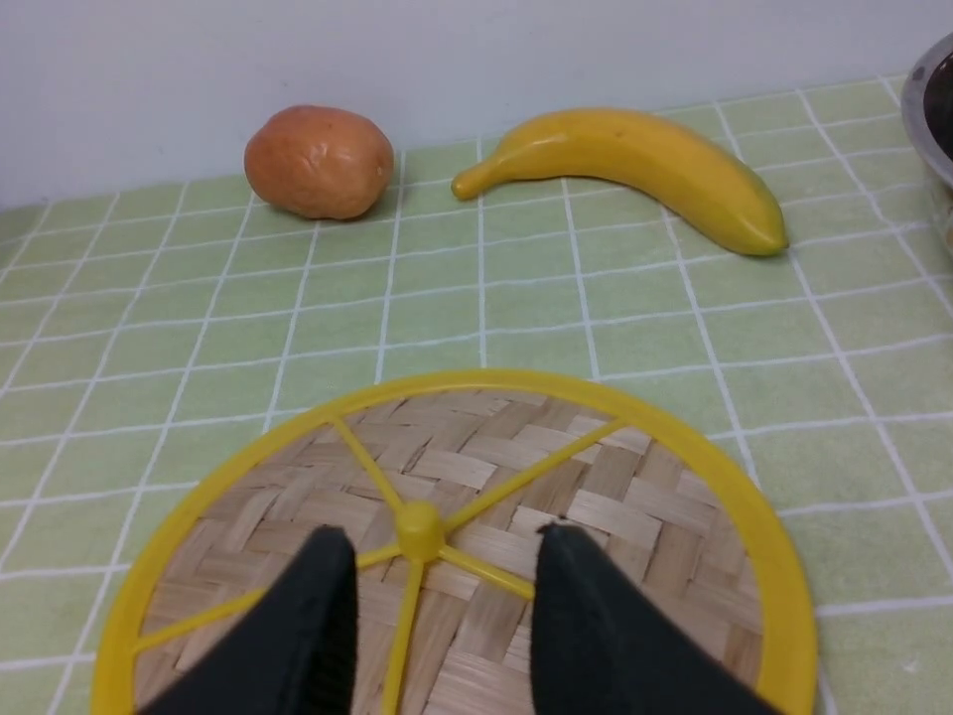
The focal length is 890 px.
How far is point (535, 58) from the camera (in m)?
0.49
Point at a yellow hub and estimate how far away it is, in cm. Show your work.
Position in the image: (419, 522)
Endpoints: (415, 500), (425, 562)
Size in pixels = √((425 − 415)² + (562 − 500)²) = 63 px
Physical size ≈ 2.0 cm
Depth = focal length × physical size ÷ size in pixels = 890 × 2.0 ÷ 63 = 28.3 cm
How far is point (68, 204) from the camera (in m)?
0.55
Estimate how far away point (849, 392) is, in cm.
31.6
